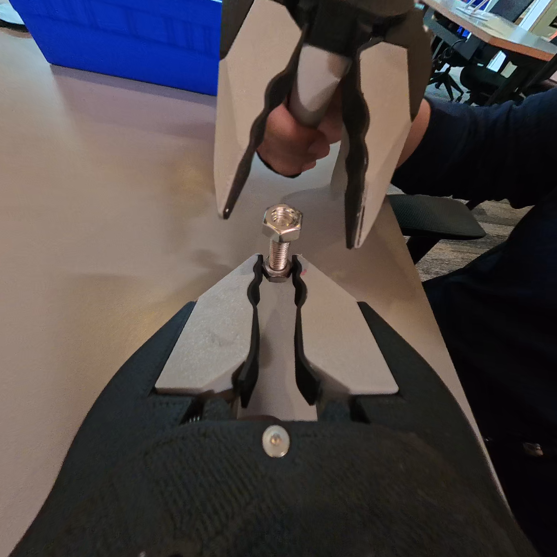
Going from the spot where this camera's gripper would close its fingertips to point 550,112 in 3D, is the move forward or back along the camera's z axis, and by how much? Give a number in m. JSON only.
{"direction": "forward", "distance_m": 0.076}

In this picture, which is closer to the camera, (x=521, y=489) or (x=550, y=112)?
(x=521, y=489)

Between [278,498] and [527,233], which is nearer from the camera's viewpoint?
[278,498]

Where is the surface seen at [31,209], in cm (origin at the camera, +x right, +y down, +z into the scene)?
(-21.4, -6.0, 20.3)

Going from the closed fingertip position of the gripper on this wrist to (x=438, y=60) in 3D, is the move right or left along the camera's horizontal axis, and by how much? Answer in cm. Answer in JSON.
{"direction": "right", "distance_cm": 123.3}

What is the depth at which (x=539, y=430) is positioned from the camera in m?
0.191

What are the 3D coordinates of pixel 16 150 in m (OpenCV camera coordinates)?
(-0.264, -0.130, 0.236)

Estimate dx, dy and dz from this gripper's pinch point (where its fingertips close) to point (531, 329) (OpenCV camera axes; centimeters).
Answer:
(23.6, 6.2, 6.5)

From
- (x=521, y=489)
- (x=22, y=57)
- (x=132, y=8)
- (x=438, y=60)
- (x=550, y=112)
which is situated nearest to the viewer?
(x=521, y=489)

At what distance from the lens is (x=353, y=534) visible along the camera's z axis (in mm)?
38

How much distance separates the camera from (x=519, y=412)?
20.4 centimetres

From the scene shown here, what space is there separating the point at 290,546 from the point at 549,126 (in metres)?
0.377

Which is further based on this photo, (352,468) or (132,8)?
(132,8)

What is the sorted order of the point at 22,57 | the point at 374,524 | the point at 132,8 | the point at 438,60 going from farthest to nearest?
the point at 438,60 → the point at 22,57 → the point at 132,8 → the point at 374,524

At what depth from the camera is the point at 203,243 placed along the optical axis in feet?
0.705

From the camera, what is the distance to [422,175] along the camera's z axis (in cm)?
28.2

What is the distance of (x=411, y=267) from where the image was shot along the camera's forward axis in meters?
0.243

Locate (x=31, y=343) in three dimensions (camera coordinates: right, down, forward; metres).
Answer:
(-0.159, 0.042, 0.150)

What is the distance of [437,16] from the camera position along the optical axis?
1.856 meters

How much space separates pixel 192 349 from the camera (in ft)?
0.244

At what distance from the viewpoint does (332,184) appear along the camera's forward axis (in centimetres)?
29.6

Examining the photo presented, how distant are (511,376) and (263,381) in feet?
0.764

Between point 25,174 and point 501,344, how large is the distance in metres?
0.488

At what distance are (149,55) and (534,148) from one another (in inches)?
18.84

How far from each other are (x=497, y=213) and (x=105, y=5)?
2.398 m

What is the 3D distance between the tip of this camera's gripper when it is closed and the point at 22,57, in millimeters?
499

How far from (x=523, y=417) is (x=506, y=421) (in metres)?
0.014
